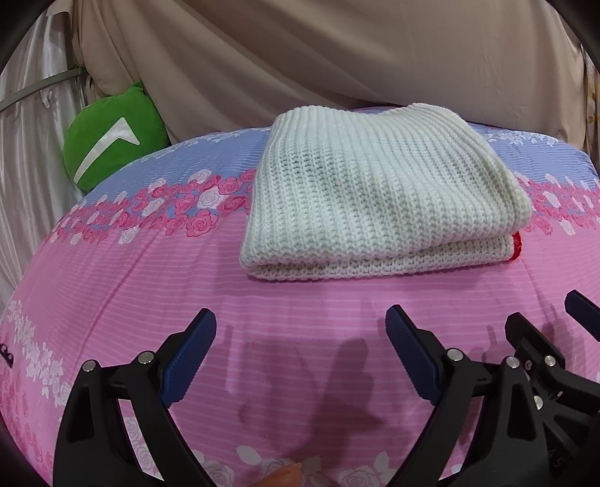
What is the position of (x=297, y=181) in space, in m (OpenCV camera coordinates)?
(-0.001, -0.044, 0.157)

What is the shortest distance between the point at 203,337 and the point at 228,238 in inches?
4.82

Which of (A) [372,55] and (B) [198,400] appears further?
(A) [372,55]

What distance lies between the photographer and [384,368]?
110 millimetres

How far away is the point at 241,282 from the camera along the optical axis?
16.9cm

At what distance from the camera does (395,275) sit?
0.15 m

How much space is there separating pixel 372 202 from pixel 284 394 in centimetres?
12.6

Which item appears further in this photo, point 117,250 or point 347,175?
point 117,250

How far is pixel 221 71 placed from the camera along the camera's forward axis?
0.38 m

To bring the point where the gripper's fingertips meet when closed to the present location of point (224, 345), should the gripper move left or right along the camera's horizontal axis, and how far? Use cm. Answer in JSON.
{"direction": "left", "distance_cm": 4.7}

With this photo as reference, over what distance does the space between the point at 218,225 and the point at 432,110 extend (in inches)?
10.07

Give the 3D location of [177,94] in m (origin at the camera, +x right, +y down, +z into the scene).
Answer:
(-0.301, -0.375, 0.426)

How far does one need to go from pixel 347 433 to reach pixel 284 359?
0.06 metres

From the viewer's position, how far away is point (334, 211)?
0.485 feet

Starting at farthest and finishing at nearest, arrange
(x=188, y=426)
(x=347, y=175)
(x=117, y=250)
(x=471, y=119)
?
(x=471, y=119)
(x=117, y=250)
(x=347, y=175)
(x=188, y=426)

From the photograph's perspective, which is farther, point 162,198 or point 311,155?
point 162,198

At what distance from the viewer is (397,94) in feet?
1.21

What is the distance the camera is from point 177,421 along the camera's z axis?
0.314 ft

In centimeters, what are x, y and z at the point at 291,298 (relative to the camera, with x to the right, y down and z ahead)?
(-0.5, 3.6, 15.4)

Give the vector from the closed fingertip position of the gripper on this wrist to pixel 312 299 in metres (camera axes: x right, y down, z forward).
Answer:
(0.009, 0.001, 0.020)

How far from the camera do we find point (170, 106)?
451 mm

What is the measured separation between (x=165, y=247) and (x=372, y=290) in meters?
0.20

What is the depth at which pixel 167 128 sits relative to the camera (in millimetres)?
502

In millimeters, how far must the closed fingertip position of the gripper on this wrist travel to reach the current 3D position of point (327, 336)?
27

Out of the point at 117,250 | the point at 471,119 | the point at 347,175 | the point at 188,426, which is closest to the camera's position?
the point at 188,426

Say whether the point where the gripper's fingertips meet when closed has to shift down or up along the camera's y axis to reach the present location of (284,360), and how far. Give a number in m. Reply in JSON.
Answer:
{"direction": "down", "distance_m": 0.032}

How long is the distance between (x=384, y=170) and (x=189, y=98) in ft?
1.77
